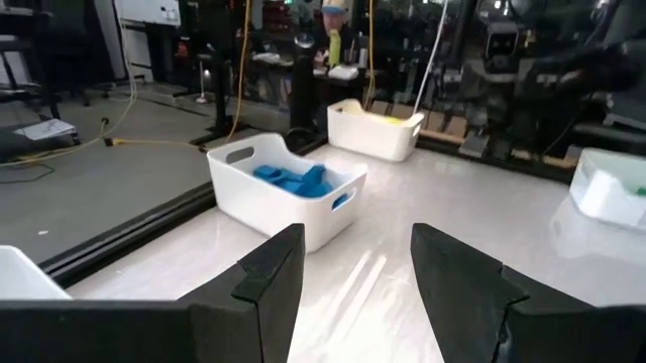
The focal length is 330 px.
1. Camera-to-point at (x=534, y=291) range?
63 mm.
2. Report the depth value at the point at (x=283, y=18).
2751 mm.
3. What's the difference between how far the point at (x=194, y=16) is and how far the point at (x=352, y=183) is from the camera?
2409 mm.
